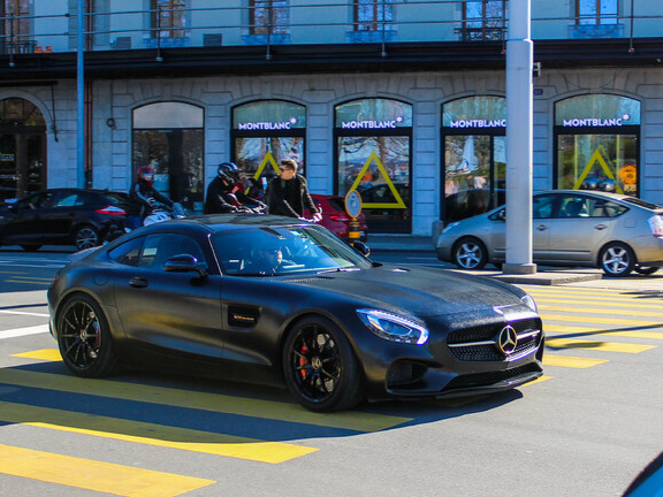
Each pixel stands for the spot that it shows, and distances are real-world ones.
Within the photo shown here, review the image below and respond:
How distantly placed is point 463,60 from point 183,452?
22042 mm

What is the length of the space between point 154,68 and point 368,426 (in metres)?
23.9

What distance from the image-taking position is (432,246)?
25.0 meters

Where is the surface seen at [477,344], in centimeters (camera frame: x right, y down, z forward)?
(92, 61, 616)

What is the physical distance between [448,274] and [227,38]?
23.2 meters

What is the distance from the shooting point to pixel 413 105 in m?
28.1

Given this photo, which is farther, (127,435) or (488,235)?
(488,235)

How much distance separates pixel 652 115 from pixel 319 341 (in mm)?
22740

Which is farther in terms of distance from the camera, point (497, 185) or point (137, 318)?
point (497, 185)

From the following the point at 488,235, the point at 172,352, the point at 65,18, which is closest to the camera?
the point at 172,352

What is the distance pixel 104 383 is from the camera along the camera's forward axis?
7.40m

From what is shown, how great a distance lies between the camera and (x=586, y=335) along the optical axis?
31.0ft

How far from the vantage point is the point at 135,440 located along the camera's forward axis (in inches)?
223

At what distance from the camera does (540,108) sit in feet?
90.0

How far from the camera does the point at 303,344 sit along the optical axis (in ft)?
20.5

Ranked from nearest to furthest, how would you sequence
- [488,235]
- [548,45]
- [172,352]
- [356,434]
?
1. [356,434]
2. [172,352]
3. [488,235]
4. [548,45]

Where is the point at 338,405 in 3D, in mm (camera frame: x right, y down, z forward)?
(47, 988, 6103)

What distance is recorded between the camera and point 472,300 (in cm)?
645

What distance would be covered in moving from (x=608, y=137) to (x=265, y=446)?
2349 cm

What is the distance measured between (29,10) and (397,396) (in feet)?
93.6

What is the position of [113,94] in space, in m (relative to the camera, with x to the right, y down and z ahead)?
(-6.86, -4.84, 30.44)

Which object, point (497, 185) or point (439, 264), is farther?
point (497, 185)

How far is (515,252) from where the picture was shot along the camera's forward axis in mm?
15391
